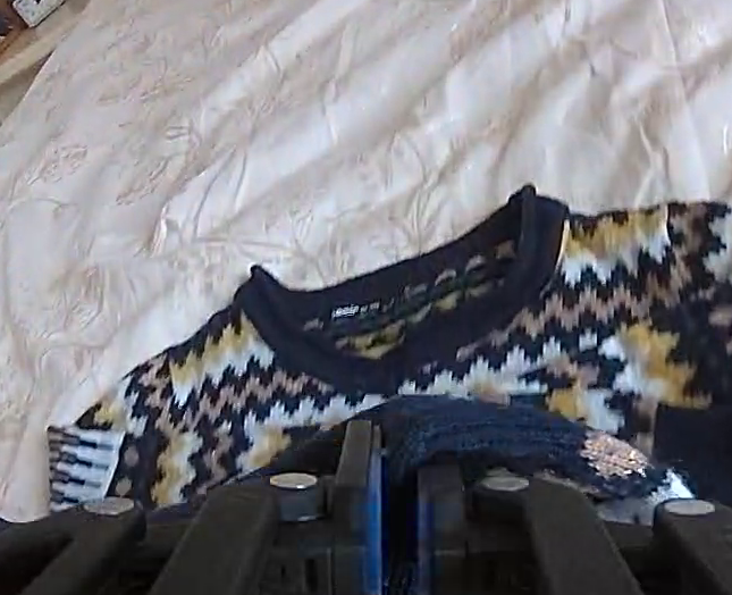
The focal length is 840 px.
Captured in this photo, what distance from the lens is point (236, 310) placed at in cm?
52.3

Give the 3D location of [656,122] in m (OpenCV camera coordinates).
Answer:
(0.158, -0.095, 0.435)

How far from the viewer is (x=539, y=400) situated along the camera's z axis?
0.36 meters

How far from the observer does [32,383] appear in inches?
24.25

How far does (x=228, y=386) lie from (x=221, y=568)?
1.368ft

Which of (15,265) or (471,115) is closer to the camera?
(471,115)

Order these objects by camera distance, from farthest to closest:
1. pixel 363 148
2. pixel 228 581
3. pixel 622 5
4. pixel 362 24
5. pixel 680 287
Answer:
pixel 362 24, pixel 363 148, pixel 622 5, pixel 680 287, pixel 228 581

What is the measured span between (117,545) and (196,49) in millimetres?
903

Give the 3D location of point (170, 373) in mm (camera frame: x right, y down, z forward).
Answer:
(-123, 48, 521)

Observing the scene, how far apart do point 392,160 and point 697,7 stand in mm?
221

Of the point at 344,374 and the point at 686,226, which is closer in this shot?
the point at 686,226

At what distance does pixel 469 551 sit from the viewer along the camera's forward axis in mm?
100

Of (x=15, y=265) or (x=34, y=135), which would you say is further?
(x=34, y=135)

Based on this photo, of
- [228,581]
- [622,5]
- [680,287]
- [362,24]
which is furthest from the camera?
[362,24]

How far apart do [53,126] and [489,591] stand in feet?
3.26

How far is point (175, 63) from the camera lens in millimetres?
933

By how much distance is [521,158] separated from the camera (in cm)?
48.6

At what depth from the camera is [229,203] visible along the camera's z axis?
0.62 m

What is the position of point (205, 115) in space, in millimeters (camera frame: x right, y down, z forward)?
(-150, -168, 767)

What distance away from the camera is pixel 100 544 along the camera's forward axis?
83mm

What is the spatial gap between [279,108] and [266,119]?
0.02m

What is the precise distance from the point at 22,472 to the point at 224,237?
0.22 m

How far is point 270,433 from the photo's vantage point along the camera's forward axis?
17.50 inches
